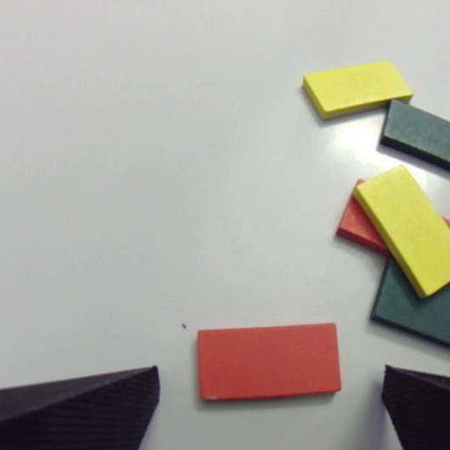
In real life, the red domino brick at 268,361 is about 4 cm long.
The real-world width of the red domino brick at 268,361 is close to 2 cm.
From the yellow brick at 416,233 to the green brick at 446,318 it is 3 cm.
